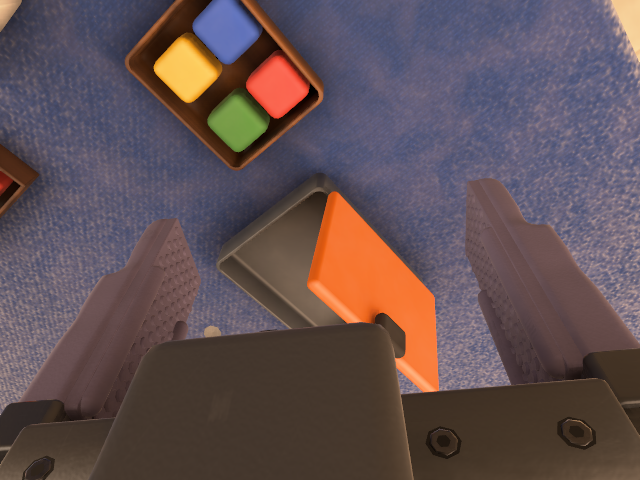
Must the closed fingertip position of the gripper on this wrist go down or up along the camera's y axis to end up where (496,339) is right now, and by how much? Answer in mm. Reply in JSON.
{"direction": "down", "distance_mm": 28}

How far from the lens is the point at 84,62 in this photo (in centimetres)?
43.6

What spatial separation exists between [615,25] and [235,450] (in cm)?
50.4

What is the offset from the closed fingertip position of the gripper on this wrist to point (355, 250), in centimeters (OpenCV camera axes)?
(3.1, 1.2, 26.8)

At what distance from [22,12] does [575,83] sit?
0.513 metres

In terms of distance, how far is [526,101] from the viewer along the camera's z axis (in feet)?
1.471

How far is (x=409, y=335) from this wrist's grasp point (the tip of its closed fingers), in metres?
0.303

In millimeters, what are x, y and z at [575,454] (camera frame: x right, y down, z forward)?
(33, 28, 60)

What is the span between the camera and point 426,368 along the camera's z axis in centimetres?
43.2

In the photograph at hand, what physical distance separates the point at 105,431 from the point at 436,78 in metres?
0.433

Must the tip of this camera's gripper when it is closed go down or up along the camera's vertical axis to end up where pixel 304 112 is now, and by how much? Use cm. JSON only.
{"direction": "up", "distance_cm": 11.5}

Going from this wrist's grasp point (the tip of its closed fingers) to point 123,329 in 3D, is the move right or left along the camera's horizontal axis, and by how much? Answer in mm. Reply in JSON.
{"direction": "left", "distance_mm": 49}

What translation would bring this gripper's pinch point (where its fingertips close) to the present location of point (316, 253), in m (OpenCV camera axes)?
(-0.004, 0.013, 0.226)

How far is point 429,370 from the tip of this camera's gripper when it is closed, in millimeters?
320

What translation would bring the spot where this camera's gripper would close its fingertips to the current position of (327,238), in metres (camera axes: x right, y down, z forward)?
(0.005, 0.001, 0.239)

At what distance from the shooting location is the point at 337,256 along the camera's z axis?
1.301 ft

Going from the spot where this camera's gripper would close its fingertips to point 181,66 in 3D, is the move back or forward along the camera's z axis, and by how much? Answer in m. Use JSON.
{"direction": "forward", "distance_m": 0.242}

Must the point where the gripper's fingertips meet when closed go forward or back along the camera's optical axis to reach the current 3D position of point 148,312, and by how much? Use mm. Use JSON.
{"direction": "back", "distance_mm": 32}

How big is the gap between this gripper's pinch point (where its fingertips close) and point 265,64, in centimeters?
29.1

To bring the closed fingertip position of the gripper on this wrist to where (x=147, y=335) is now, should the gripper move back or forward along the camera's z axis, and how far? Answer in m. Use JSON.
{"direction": "back", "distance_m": 0.033}
